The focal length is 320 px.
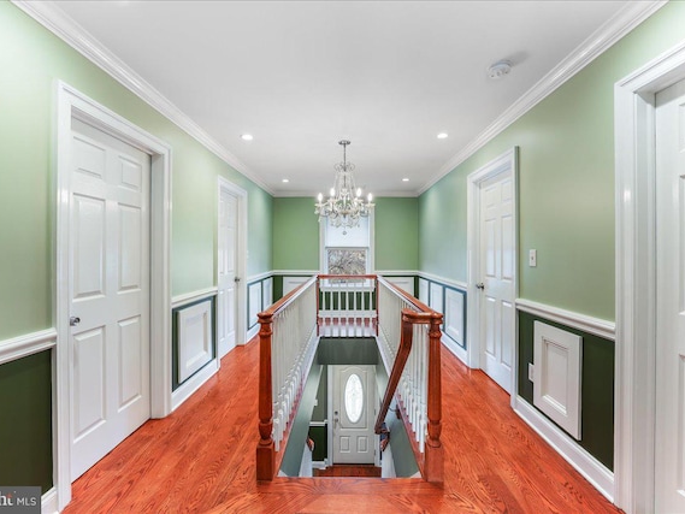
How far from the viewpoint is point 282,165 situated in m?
4.21

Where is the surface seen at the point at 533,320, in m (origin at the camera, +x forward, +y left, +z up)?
(2.35, -1.40, -0.47)

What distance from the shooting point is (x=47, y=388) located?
5.10ft

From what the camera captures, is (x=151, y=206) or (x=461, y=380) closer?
(x=151, y=206)

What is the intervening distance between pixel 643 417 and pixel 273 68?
8.92 feet

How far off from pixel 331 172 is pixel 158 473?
3.75m

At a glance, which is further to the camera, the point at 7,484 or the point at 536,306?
the point at 536,306

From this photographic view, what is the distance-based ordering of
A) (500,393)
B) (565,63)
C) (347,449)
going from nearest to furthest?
1. (565,63)
2. (500,393)
3. (347,449)

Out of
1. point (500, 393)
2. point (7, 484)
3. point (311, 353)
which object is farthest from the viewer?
point (311, 353)

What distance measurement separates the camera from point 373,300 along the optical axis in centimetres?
560

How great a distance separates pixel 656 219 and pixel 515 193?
1.13m

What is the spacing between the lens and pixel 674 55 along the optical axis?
1.34m

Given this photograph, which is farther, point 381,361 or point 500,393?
point 381,361

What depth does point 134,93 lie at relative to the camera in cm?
215

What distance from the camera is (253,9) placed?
59.7 inches

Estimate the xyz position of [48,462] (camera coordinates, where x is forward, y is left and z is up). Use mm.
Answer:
(1558, 1424, -999)

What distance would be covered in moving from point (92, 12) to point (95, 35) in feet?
0.63

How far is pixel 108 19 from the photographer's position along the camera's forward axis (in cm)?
161

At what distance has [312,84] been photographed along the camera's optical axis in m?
2.18

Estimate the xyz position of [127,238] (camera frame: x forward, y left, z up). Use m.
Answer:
(2.22, 1.49, 0.12)

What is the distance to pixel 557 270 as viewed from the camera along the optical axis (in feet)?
6.89

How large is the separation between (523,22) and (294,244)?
4864mm

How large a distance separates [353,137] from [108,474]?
3.14 meters
